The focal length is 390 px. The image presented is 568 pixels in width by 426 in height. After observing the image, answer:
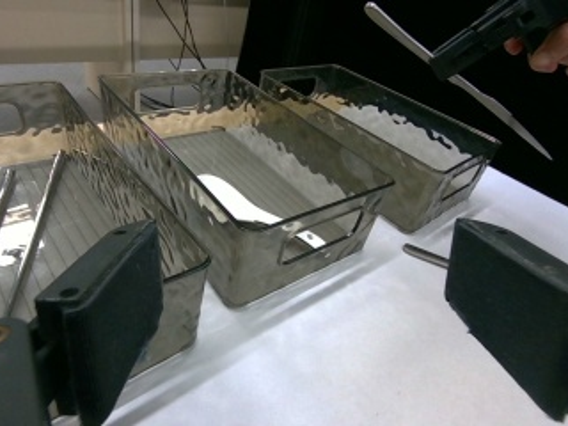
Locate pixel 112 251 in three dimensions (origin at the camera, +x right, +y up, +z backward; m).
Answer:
(-0.034, -0.008, -0.076)

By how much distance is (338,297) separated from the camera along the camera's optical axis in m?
0.308

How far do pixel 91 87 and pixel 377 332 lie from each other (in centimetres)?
170.6

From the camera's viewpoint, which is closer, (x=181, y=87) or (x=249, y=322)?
(x=249, y=322)

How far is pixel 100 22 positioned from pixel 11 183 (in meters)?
1.455

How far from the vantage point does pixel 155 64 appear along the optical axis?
1726 millimetres

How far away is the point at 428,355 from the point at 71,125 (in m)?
0.354

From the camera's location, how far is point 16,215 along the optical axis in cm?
30.1

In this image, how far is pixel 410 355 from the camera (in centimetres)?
27.7

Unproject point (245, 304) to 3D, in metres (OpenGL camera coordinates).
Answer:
(-0.028, -0.067, -0.282)

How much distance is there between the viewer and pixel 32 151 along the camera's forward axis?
35.8 cm

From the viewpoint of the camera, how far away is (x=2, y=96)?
31.5 centimetres

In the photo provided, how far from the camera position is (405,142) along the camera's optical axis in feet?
1.738

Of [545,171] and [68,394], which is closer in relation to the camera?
[68,394]

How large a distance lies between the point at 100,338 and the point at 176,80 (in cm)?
40.9

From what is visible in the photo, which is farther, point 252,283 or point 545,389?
point 252,283

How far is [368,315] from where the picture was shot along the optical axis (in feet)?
0.984
